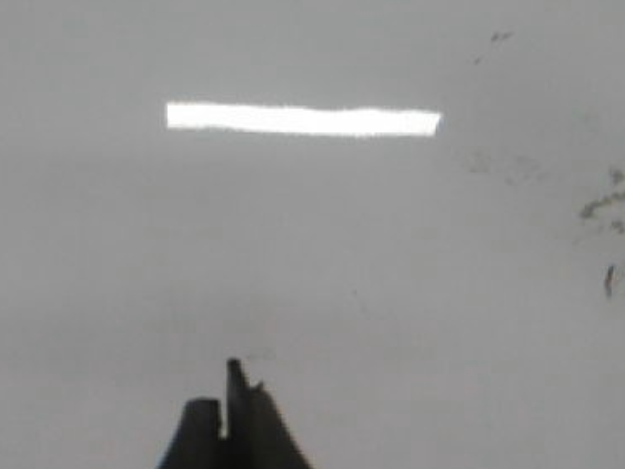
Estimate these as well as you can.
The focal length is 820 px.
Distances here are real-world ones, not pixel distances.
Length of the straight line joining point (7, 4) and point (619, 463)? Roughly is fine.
33 cm
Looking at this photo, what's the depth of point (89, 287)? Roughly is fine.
36 cm
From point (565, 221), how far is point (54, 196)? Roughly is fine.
22 cm
